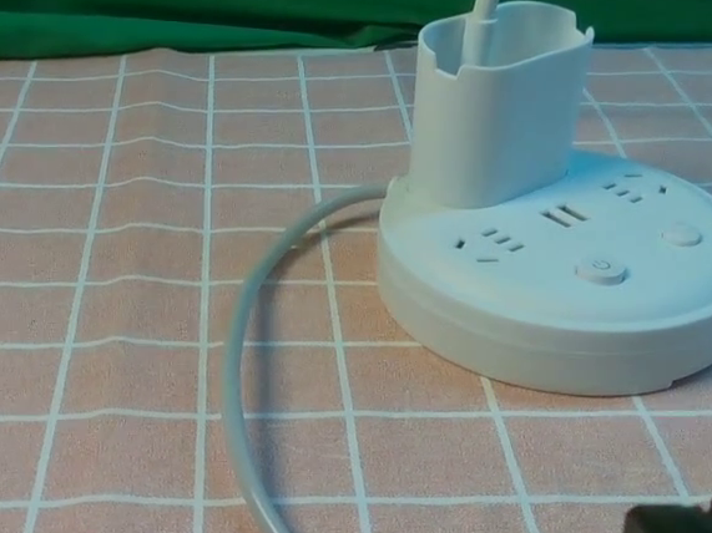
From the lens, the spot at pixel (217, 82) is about 586 millimeters away.
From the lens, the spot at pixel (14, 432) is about 346 millimeters away.
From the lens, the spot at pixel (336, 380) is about 379 millimeters away.
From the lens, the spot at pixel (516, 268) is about 385 millimeters away.
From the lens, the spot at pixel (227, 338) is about 392 millimeters away.
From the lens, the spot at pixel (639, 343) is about 366 millimeters away.
